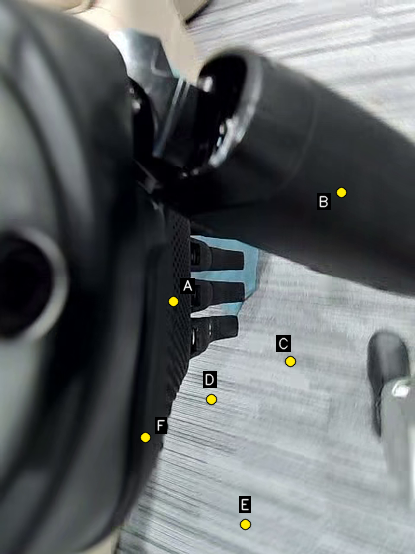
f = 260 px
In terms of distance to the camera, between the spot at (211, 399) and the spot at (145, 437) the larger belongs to the spot at (211, 399).
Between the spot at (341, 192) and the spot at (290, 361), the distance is 623 millimeters.
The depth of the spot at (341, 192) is 79 millimeters.
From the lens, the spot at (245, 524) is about 616 millimeters away.
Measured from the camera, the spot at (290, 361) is 629 millimeters away.
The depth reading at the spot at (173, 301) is 79 millimeters.
